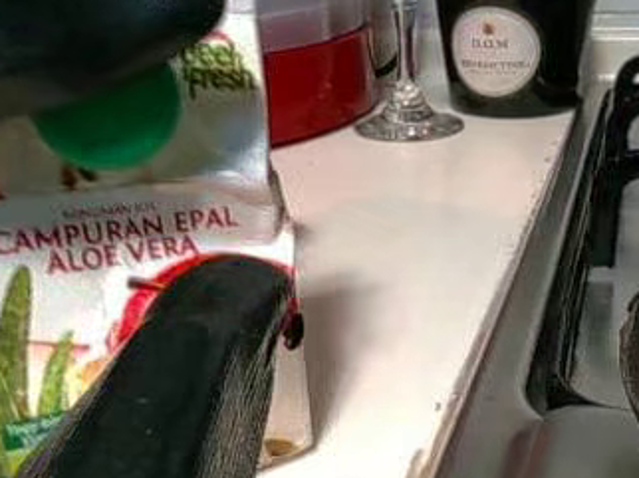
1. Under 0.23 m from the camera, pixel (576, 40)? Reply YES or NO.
NO
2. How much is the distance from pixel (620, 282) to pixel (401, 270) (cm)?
Roughly 7.4 cm.
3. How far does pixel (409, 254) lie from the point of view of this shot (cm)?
About 29.2 cm from the camera.
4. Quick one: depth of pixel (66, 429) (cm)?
6.9 cm or so.
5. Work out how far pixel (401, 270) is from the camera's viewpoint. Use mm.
280 mm or so.
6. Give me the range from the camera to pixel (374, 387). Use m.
Close to 0.214 m.
